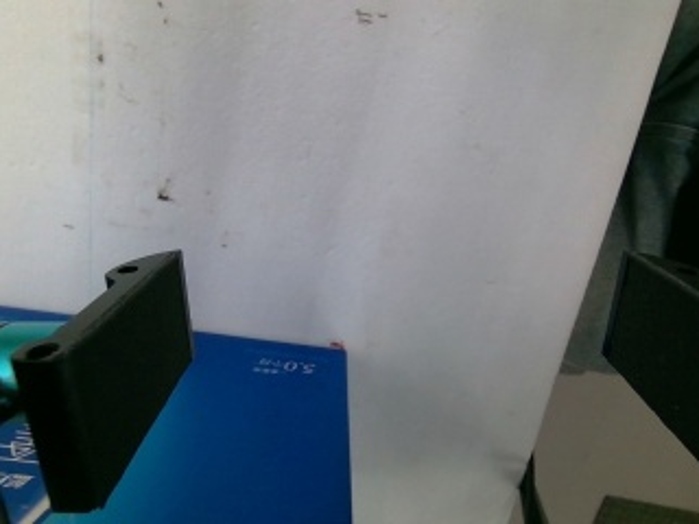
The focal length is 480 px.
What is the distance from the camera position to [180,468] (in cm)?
18.5

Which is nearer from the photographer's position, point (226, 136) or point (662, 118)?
point (226, 136)

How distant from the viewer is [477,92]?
25.5 cm

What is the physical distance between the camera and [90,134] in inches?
10.03

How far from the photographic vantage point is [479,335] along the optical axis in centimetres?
30.0

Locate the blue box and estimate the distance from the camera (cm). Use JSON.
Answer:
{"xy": [254, 435], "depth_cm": 20.9}

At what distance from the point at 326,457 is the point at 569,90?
22.6 cm

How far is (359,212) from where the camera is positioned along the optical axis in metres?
0.273

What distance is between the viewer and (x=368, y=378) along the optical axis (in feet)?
1.007

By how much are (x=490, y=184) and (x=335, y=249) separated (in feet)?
0.318

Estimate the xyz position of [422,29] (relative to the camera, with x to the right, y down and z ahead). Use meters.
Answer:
(0.038, -0.121, 0.244)

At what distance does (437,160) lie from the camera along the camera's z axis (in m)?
0.265

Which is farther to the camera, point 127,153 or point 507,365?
point 507,365

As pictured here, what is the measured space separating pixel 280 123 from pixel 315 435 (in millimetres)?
161

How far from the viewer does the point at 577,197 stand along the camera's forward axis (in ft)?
0.900

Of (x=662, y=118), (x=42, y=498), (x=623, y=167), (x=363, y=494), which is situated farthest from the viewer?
(x=662, y=118)

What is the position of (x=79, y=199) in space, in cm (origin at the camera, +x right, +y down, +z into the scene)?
(-15.1, -3.5, 26.6)

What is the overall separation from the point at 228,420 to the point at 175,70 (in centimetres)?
17.8
